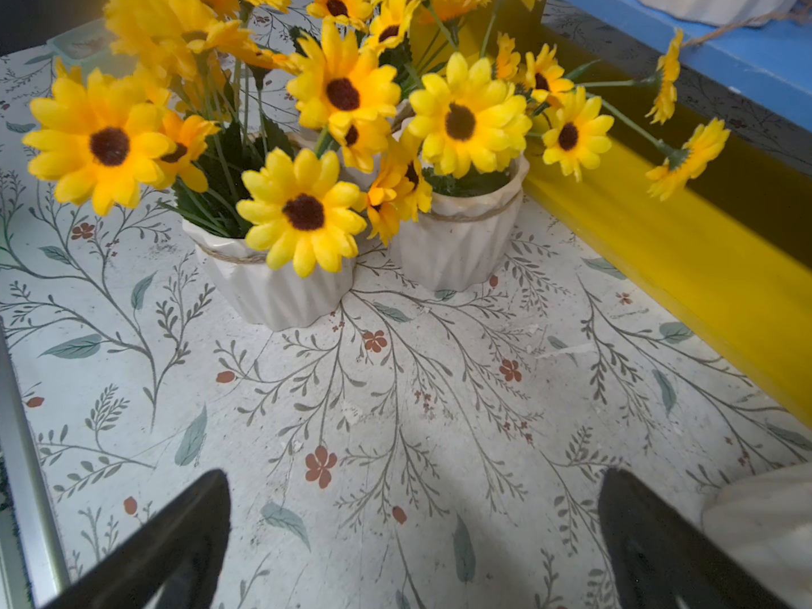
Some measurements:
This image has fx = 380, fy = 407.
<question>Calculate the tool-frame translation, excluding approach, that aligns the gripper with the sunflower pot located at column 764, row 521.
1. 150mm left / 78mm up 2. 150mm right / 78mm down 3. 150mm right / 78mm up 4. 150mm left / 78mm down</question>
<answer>2</answer>
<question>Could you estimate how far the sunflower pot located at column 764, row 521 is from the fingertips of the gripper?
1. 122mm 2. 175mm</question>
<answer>2</answer>
